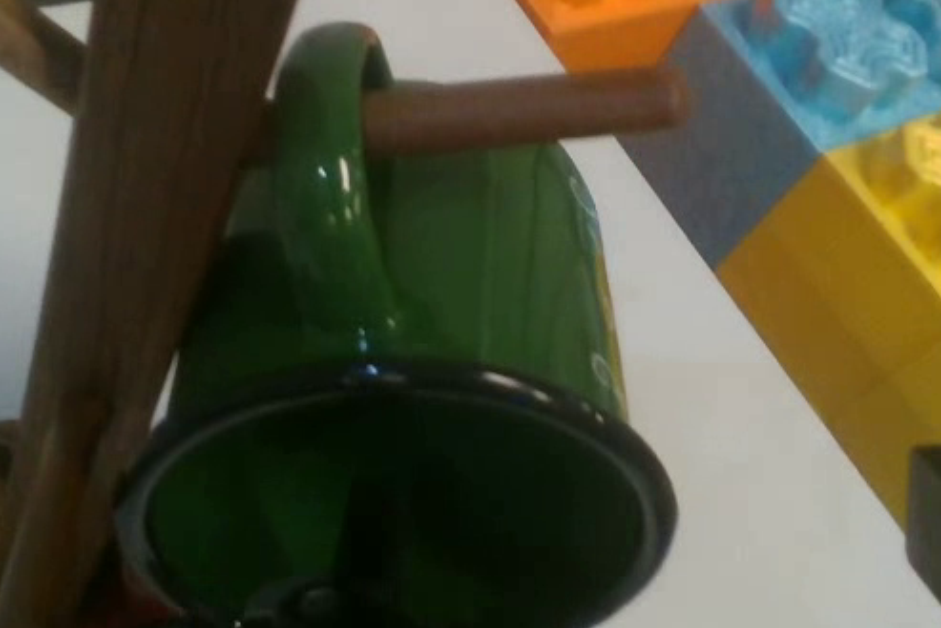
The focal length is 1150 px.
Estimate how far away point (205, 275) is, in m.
0.182
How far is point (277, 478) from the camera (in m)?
0.205
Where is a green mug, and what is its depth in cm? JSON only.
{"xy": [394, 424], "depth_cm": 20.5}
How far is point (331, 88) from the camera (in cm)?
15.8
